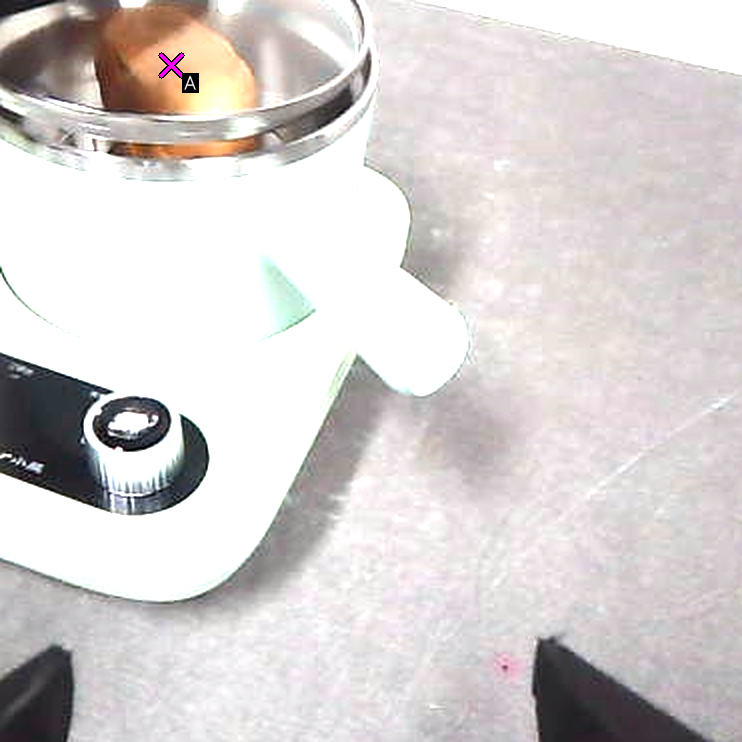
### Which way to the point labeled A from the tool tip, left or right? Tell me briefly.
It's left for the point labeled A.

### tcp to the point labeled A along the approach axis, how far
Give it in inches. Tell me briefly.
It's 10.4 inches.

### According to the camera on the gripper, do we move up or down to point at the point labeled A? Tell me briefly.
Up, in its own frame.

